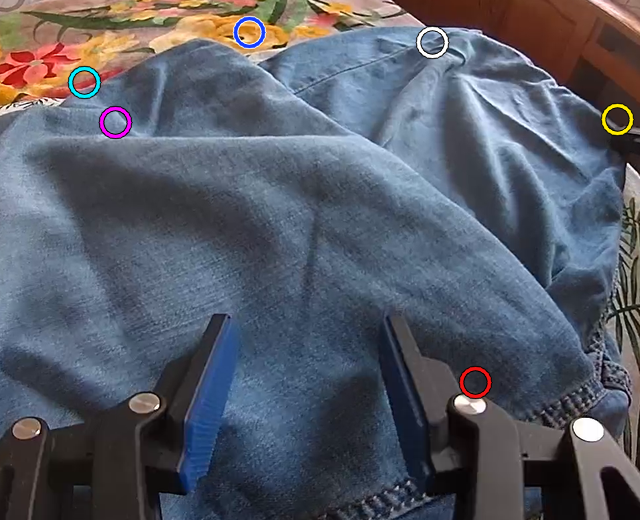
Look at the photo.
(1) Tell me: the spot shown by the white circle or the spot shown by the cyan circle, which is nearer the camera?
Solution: the spot shown by the white circle
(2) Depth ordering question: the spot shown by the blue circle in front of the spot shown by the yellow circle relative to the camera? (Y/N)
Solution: Y
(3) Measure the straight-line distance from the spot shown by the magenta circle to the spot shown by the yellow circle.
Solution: around 56.6 inches
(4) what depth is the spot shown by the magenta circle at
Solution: around 6.8 inches
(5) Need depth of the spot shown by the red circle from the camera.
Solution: around 4.4 inches
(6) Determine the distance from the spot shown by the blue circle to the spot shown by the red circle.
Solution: around 35.3 inches
